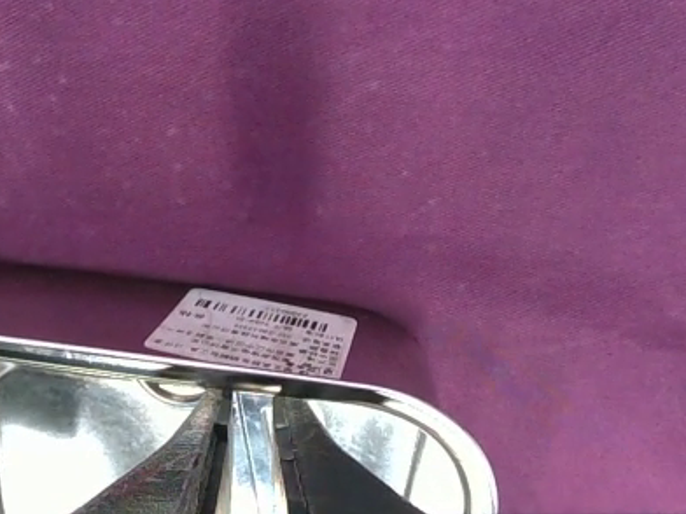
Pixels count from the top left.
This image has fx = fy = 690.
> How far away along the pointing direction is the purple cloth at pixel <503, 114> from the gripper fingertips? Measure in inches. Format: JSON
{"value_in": 1.5}
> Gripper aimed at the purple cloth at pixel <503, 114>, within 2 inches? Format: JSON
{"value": false}
